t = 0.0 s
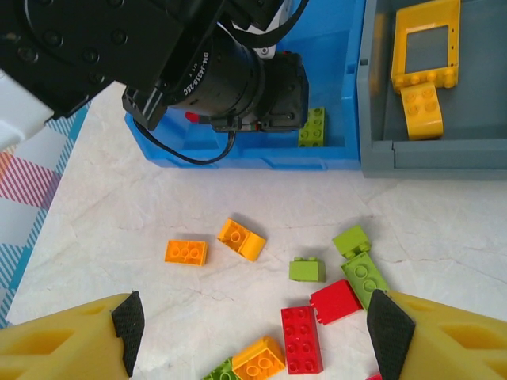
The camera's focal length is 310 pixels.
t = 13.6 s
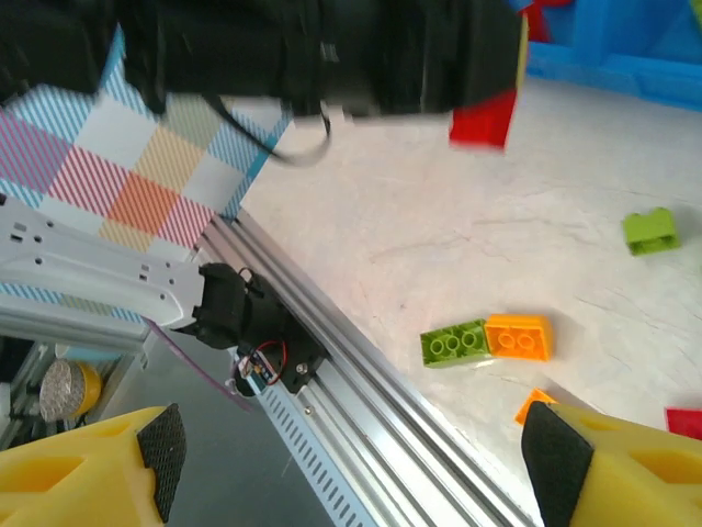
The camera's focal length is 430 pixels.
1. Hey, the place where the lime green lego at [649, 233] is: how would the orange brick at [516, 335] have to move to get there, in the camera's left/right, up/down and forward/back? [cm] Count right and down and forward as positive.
7.9, -8.1, -4.7
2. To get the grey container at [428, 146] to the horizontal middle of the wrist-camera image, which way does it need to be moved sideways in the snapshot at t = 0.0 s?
left
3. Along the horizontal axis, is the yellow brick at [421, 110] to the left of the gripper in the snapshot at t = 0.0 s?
No
